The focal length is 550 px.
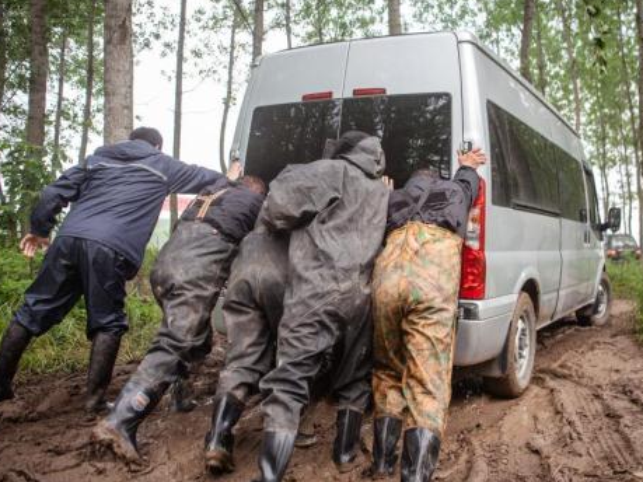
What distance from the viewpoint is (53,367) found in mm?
5185

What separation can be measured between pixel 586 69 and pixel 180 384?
2072cm

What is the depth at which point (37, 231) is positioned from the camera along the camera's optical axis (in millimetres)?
4242

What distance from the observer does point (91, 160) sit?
4.21m

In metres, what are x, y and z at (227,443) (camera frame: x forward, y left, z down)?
(3.08, 0.51, 1.10)

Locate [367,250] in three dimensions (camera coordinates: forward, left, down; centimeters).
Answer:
(310, -26, 5)

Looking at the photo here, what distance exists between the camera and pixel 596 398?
13.6 feet

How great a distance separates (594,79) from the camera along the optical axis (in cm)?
2025

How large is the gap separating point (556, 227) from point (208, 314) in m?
3.29

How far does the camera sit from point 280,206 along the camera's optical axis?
315 centimetres

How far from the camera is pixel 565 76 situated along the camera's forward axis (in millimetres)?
21407

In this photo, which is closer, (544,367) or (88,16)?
(544,367)

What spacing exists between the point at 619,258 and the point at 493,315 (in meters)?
17.6

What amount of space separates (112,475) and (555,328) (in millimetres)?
6106

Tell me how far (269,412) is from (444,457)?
116cm

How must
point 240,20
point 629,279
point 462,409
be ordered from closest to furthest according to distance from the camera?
point 462,409 → point 629,279 → point 240,20

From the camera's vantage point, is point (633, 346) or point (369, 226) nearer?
point (369, 226)

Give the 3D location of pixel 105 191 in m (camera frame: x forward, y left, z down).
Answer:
(4.09, 1.55, -0.36)

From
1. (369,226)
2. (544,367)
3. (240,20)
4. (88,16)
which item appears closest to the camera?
(369,226)

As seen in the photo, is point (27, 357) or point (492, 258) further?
point (27, 357)

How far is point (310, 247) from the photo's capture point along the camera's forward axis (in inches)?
122

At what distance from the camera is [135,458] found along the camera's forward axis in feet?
10.5

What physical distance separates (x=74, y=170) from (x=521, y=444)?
11.9 feet
